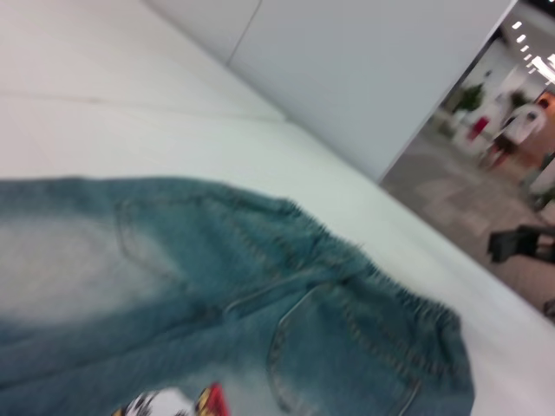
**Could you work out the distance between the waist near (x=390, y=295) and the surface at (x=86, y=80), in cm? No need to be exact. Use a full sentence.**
The direct distance between the waist near (x=390, y=295) and the surface at (x=86, y=80) works out to 41 cm.

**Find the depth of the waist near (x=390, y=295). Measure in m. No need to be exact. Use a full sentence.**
The camera sees the waist near (x=390, y=295) at a depth of 0.53 m.

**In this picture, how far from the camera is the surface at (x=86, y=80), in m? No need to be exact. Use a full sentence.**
The depth of the surface at (x=86, y=80) is 0.60 m.

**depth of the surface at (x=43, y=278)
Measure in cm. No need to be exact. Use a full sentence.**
From where the picture was taken, the surface at (x=43, y=278) is about 31 cm away.

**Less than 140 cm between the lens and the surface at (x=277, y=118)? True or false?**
True

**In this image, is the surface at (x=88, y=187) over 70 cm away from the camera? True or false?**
False

